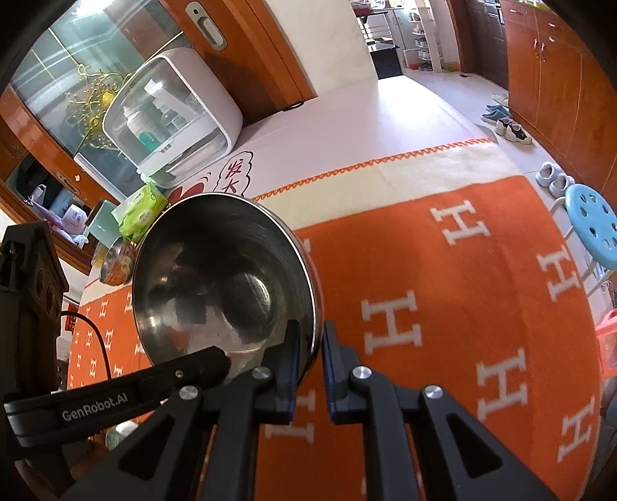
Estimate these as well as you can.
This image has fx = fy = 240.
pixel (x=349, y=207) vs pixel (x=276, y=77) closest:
pixel (x=349, y=207)
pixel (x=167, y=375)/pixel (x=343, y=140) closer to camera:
pixel (x=167, y=375)
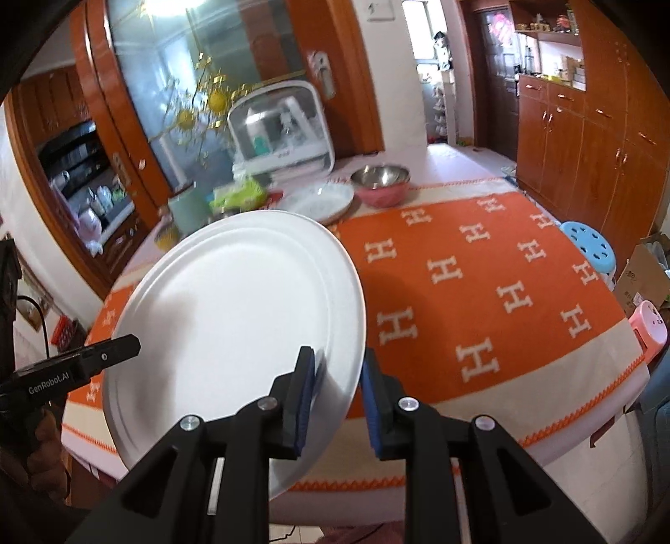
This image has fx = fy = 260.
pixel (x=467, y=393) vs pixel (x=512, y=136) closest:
pixel (x=467, y=393)
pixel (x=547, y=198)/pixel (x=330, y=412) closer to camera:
pixel (x=330, y=412)
